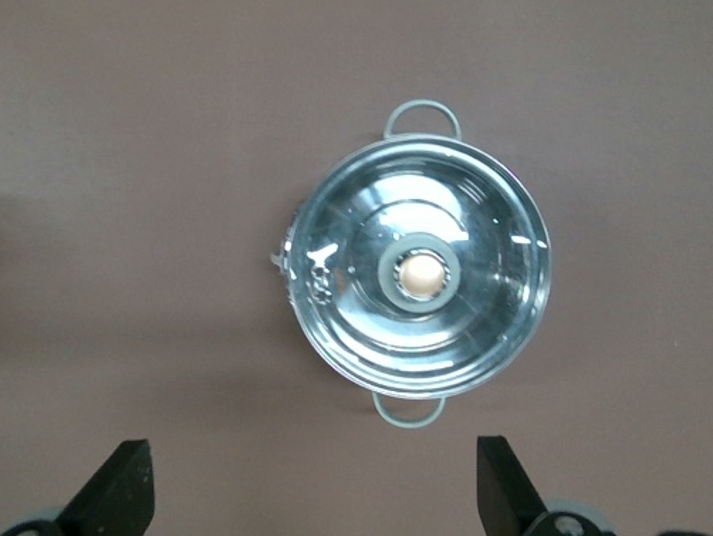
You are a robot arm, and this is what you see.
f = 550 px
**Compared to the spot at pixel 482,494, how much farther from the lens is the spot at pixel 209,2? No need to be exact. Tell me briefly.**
About 472 mm.

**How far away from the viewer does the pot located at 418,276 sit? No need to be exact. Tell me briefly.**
Roughly 454 mm from the viewpoint.

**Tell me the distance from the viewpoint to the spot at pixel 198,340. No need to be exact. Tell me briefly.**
Roughly 652 mm from the viewpoint.

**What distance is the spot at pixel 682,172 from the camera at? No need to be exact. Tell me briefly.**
617 mm.

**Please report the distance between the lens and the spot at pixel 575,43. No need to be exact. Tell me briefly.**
Roughly 609 mm from the viewpoint.

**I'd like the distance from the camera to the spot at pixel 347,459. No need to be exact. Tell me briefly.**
658 mm from the camera.

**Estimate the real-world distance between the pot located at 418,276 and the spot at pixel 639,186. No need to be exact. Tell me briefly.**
Just about 333 mm.

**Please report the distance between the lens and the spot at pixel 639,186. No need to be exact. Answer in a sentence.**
Its depth is about 620 mm.

